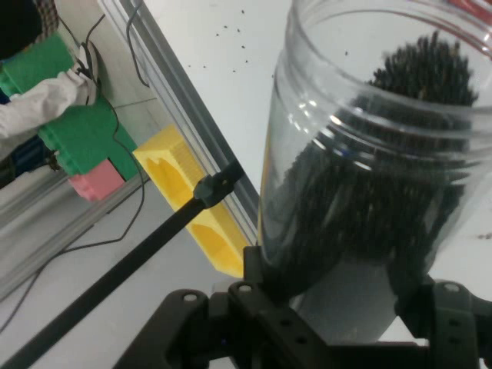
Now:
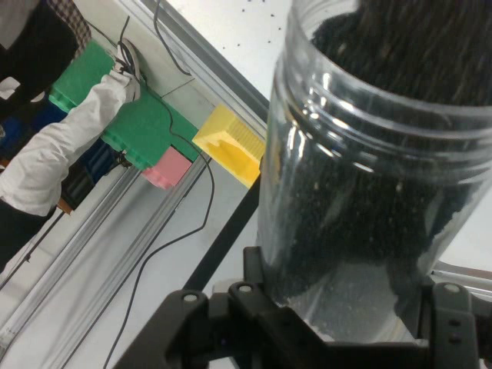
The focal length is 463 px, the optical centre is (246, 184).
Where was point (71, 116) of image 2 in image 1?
[12, 100]
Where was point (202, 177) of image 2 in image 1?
[131, 197]
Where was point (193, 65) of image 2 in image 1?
[154, 77]
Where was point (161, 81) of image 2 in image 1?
[116, 93]
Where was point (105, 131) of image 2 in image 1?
[44, 126]
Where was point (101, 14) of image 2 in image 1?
[74, 12]
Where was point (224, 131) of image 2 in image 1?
[167, 150]
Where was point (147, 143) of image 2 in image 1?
[84, 149]
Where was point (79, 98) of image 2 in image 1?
[26, 85]
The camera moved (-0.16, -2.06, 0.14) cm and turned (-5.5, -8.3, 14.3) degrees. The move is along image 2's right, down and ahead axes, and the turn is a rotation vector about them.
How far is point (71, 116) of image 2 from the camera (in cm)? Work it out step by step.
Same point in image 1: (12, 100)
Lens distortion: small
Without the rotation = (12, 100) rotated by (5.5, 8.3, -14.3) degrees = (70, 110)
Parallax in y = 110 − 116 = -6 px, too small to triangulate
Depth ≈ 170.4 cm
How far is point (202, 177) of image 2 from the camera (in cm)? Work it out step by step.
Same point in image 1: (131, 197)
Lens distortion: small
Without the rotation = (131, 197) rotated by (5.5, 8.3, -14.3) degrees = (201, 172)
Parallax in y = 172 − 177 = -5 px, too small to triangulate
Depth ≈ 201.6 cm
